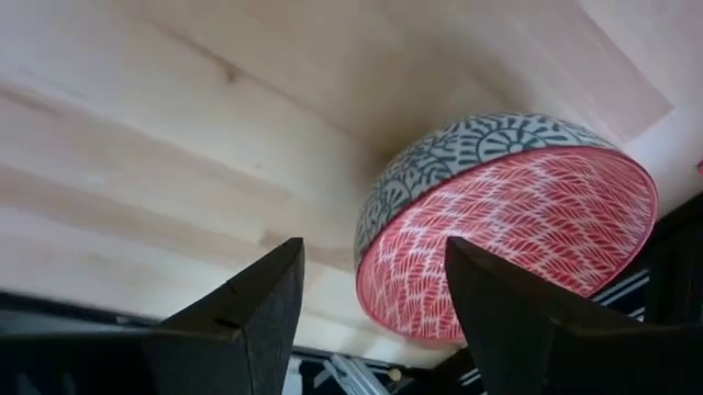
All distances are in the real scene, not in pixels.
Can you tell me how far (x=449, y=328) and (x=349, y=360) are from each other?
0.473 feet

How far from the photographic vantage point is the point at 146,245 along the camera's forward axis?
7.98 inches

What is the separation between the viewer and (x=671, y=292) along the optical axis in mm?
246

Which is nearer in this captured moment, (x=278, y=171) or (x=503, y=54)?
(x=503, y=54)

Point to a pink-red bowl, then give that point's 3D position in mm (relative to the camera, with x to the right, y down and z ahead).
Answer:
(516,241), at (90, 24, 191)

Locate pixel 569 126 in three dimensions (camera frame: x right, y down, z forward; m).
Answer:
(0.082, -0.027, 0.131)

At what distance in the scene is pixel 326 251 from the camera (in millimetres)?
228

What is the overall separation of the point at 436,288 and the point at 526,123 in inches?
4.05

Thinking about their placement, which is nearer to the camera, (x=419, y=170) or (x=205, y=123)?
(x=419, y=170)

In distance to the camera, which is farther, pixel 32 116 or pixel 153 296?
pixel 153 296

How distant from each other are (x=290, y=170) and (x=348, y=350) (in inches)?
8.41

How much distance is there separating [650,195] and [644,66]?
68mm

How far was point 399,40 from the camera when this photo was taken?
142mm

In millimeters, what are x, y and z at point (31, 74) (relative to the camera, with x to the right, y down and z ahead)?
(-120, -47, 133)

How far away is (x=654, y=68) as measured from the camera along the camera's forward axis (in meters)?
0.165

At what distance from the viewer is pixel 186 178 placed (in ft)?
0.574

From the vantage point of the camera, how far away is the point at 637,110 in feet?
0.593

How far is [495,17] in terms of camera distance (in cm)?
14.1
